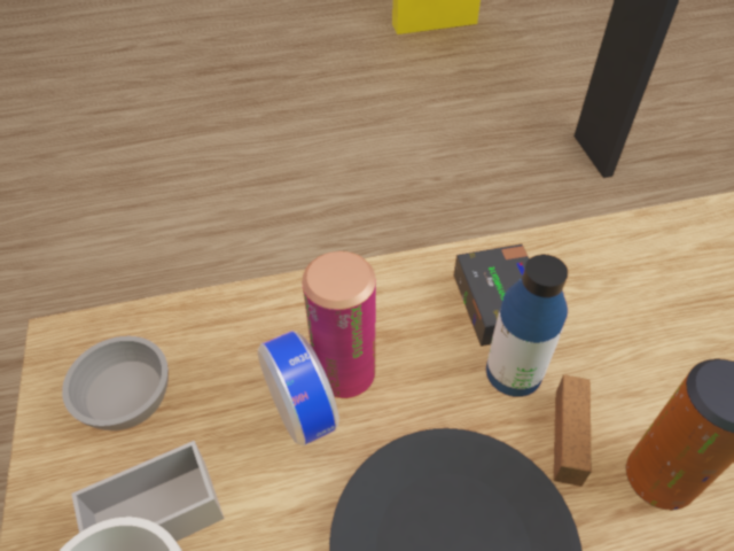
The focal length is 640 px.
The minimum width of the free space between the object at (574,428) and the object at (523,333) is 13 millimetres.
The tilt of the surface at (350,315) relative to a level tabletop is 90 degrees.
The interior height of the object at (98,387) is 23 millimetres.
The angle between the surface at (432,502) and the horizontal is 0 degrees.
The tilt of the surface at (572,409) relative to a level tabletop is 0 degrees.
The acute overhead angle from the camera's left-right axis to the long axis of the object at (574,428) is 78 degrees.
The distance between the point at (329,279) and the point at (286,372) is 75 millimetres.
